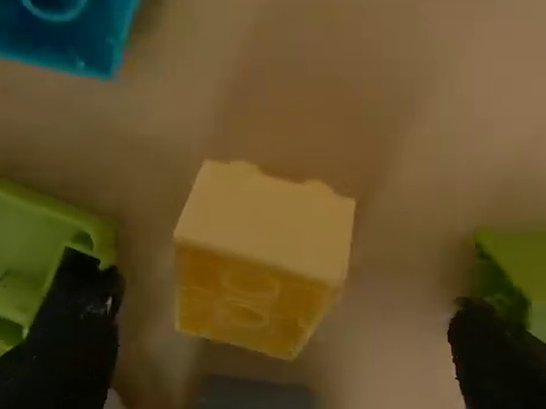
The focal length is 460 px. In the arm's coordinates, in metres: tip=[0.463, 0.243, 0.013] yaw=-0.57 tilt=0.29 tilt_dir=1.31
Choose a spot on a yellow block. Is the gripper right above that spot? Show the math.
Yellow block: pixel (262, 252)
Where the gripper would land: (280, 322)
Error right in the image: about -0.003 m
Error up in the image: about 0.017 m
Image right, in the arm's axes = (cos(yaw), sin(yaw)) = (cos(-0.57), sin(-0.57)) = (0.842, -0.540)
Image up, in the arm's axes = (-sin(yaw), cos(yaw)) = (0.540, 0.842)
Move = error right * image right + error up * image up = -0.003 * (0.842, -0.540) + 0.017 * (0.540, 0.842) = (0.007, 0.016) m
Target = tip + move = (0.463, 0.243) + (0.007, 0.016) = (0.470, 0.259) m
Length of the move = sqrt(0.007^2 + 0.016^2) = 0.017 m
Lined up (within 0.02 m)? 0.017 < 0.02, so yes
